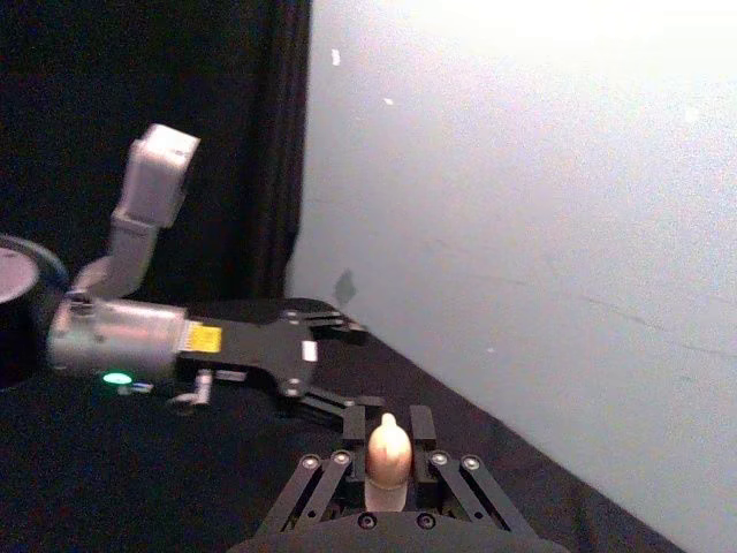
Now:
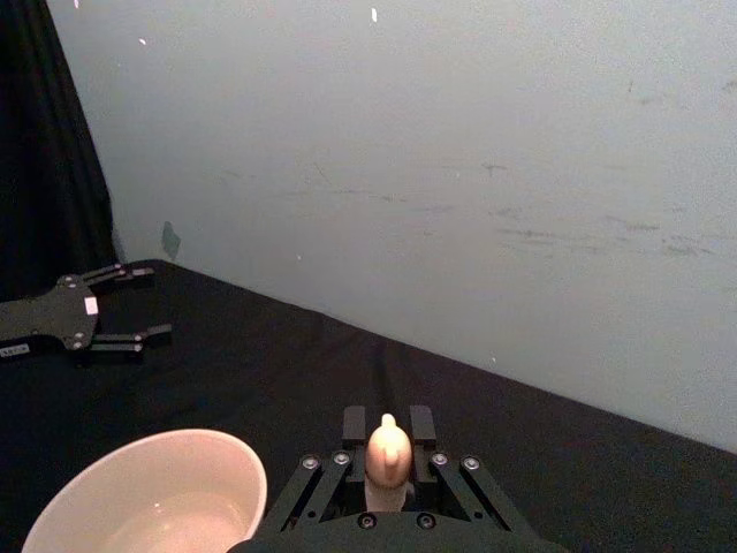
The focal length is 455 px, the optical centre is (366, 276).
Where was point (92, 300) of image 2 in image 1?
[311, 345]
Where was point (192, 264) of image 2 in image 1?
[360, 319]
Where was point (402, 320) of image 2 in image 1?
[610, 467]
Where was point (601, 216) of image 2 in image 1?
out of view
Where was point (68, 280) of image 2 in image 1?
[292, 315]
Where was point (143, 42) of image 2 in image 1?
[389, 102]
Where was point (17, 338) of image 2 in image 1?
[240, 364]
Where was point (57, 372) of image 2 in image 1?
[224, 393]
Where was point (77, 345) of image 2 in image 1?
[292, 392]
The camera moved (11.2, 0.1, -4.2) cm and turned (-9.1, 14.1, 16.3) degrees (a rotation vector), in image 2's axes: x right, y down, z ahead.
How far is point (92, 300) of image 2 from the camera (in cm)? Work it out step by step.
In image 1: (311, 345)
Lens distortion: small
With the camera's turn undone = (311, 345) rotated by (9.1, -14.1, -16.3) degrees = (207, 304)
Disparity in x = 207 − 92 = 115 px
Pixels from centre = 207 − 366 = -159 px
Depth = (focal length × move right − pixels from centre × move ahead) ÷ disparity = (455 × 11.2 − (-159) × (-4.2)) ÷ 115 = (5096 − 667.8) ÷ 115 = 4428.2 ÷ 115 = 38.5 cm
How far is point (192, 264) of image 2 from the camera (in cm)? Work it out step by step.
In image 1: (360, 319)
Lens distortion: small
With the camera's turn undone = (360, 319) rotated by (9.1, -14.1, -16.3) degrees = (249, 264)
Disparity in x = 249 − 192 = 57 px
Pixels from centre = 249 − 366 = -117 px
Depth = (focal length × move right − pixels from centre × move ahead) ÷ disparity = (455 × 11.2 − (-117) × (-4.2)) ÷ 57 = (5096 − 491.4) ÷ 57 = 4604.6 ÷ 57 = 80.8 cm
